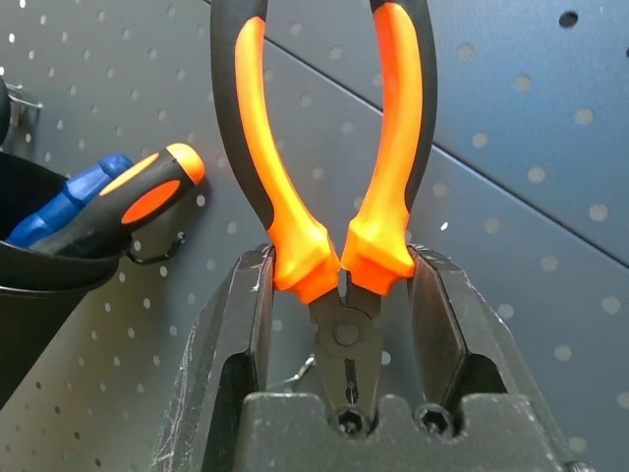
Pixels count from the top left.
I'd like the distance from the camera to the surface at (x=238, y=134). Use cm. The distance from the camera to the surface at (x=238, y=134) is 9.6 cm.
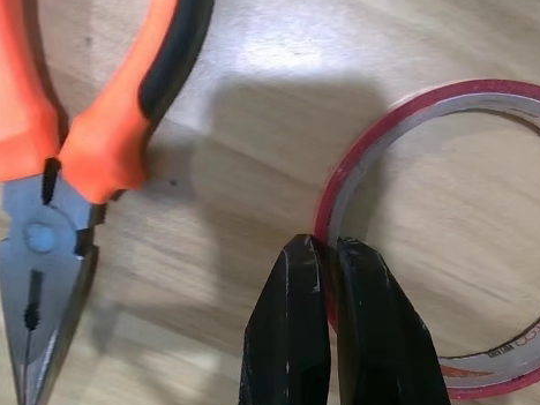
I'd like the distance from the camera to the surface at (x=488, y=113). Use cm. The distance from the camera to the surface at (x=488, y=113) is 13.3 cm.
